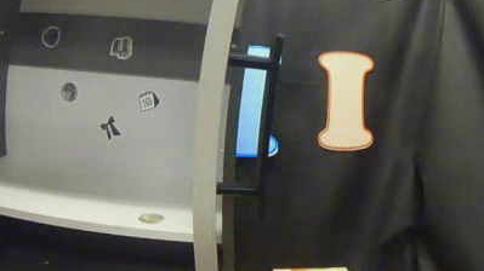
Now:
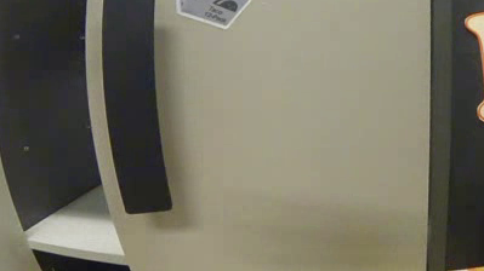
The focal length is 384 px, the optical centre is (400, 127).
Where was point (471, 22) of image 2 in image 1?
[323, 59]
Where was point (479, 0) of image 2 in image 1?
[336, 40]
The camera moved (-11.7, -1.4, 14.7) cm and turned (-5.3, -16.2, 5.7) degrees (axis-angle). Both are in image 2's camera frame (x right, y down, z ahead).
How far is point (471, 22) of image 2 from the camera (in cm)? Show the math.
Match in image 1: (323, 59)
Lens distortion: too large to triangulate
Depth ≈ 90.1 cm
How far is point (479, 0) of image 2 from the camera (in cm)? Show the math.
Match in image 1: (336, 40)
Lens distortion: too large to triangulate
Depth ≈ 91.7 cm
